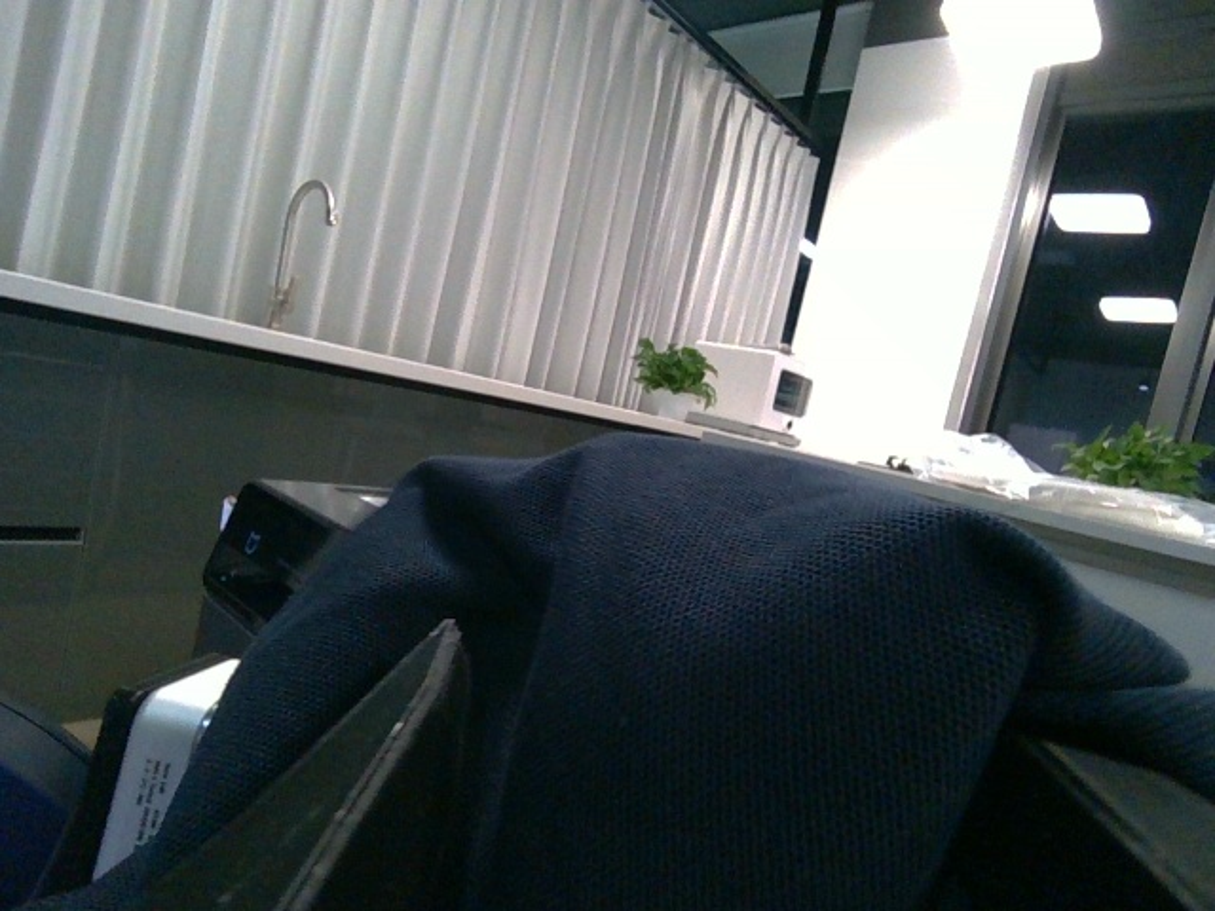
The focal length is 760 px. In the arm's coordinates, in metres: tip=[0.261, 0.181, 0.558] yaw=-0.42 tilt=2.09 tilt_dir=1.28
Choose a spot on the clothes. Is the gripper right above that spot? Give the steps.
Clothes: pixel (760, 553)
Going straight down, the gripper lands at: (667, 634)
Gap right in the image ≈ 0.005 m
Gap up in the image ≈ -0.020 m (as if seen from straight overhead; perspective puts the point's pixel above the landing spot)
Image right, in the arm's axes = (cos(yaw), sin(yaw)) = (cos(-0.42), sin(-0.42)) = (0.913, -0.408)
Image up, in the arm's axes = (-sin(yaw), cos(yaw)) = (0.408, 0.913)
Move = gap right × image right + gap up × image up = 0.005 × (0.913, -0.408) + (-0.020) × (0.408, 0.913) = (-0.004, -0.020) m
New position = tip + move = (0.261, 0.181) + (-0.004, -0.020) = (0.257, 0.161) m
Distance to move = √((-0.004)² + (-0.020)²) = 0.02040 m
Lined up (within 0.02 m)? 0.02040 ≥ 0.02, so no
